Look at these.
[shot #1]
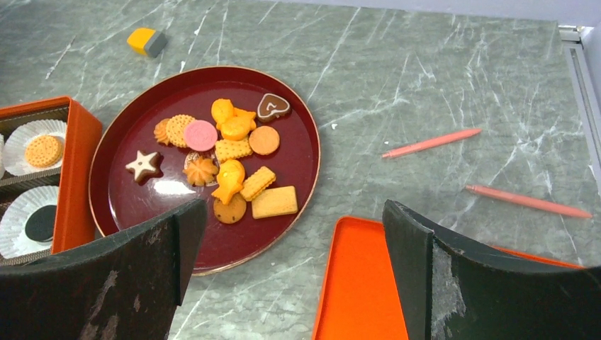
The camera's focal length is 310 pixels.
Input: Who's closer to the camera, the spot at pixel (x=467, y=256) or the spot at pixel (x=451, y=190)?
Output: The spot at pixel (x=467, y=256)
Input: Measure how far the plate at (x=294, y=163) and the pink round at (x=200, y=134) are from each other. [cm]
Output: 13.4 cm
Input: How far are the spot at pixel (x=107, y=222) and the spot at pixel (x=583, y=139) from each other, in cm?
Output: 63.0 cm
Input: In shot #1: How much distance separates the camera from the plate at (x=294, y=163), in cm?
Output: 41.1 cm
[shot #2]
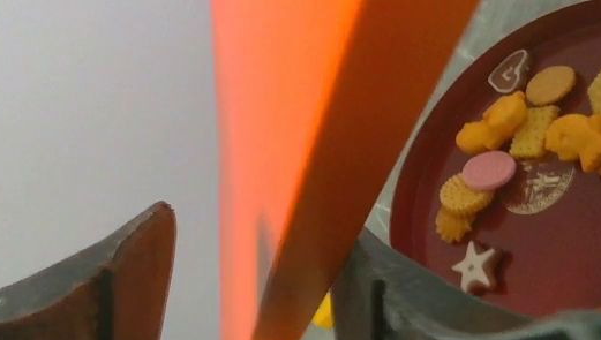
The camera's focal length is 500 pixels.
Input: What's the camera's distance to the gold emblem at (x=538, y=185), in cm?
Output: 41.0 cm
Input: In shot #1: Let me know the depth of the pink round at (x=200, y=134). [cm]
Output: 42.0 cm
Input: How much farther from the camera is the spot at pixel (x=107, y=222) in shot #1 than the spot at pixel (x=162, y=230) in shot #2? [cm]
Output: 25.2 cm
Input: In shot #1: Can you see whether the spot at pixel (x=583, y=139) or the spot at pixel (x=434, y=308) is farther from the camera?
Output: The spot at pixel (x=583, y=139)
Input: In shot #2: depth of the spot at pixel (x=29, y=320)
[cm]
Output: 6.2 cm
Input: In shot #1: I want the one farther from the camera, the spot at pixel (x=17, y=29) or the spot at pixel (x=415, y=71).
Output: The spot at pixel (x=17, y=29)
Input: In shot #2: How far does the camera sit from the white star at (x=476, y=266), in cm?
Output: 41.4 cm
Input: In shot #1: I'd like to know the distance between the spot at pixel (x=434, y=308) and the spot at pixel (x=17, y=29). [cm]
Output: 79.1 cm
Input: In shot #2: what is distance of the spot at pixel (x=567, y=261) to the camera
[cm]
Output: 36.1 cm
